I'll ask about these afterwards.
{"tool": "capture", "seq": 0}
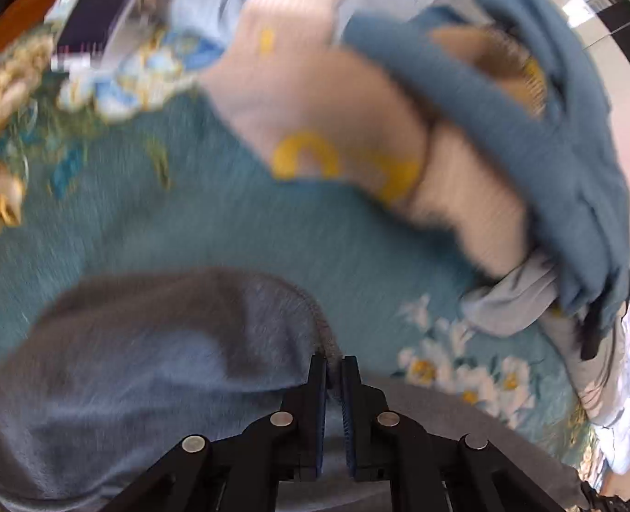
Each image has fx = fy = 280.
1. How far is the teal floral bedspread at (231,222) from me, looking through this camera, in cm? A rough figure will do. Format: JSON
{"result_cm": 19}
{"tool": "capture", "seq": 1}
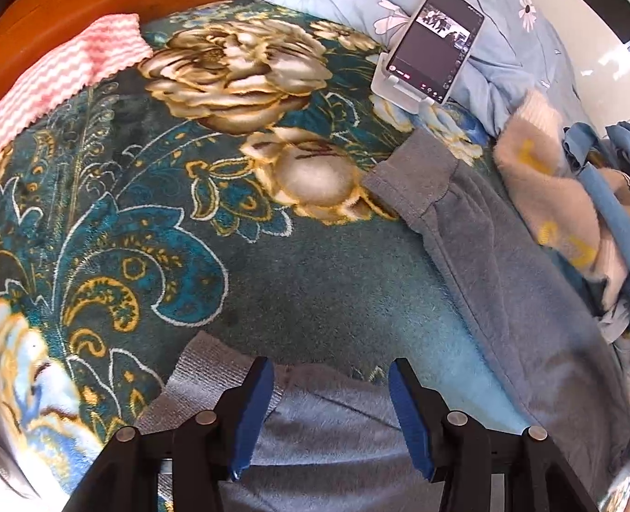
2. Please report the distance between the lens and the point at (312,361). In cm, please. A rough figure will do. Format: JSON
{"result_cm": 17}
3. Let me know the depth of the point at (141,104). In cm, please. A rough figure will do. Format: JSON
{"result_cm": 20}
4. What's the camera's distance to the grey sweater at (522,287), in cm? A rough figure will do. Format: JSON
{"result_cm": 25}
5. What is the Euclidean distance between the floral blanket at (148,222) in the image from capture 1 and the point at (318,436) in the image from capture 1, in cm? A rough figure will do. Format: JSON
{"result_cm": 17}
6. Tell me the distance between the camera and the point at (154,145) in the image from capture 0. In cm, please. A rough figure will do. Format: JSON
{"result_cm": 18}
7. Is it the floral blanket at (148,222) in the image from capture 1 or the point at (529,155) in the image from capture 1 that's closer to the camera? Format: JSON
{"result": "floral blanket at (148,222) in the image from capture 1"}
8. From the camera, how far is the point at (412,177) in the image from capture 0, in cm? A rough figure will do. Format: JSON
{"result_cm": 17}
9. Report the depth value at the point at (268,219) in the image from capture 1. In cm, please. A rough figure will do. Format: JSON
{"result_cm": 20}
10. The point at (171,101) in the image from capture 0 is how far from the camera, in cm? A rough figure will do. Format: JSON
{"result_cm": 20}
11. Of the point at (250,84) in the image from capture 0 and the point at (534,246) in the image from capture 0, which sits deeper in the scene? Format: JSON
{"result": "point at (534,246) in the image from capture 0"}
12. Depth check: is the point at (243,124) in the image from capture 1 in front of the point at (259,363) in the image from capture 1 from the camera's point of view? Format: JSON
{"result": false}
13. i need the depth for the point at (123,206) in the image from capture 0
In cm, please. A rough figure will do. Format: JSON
{"result_cm": 16}
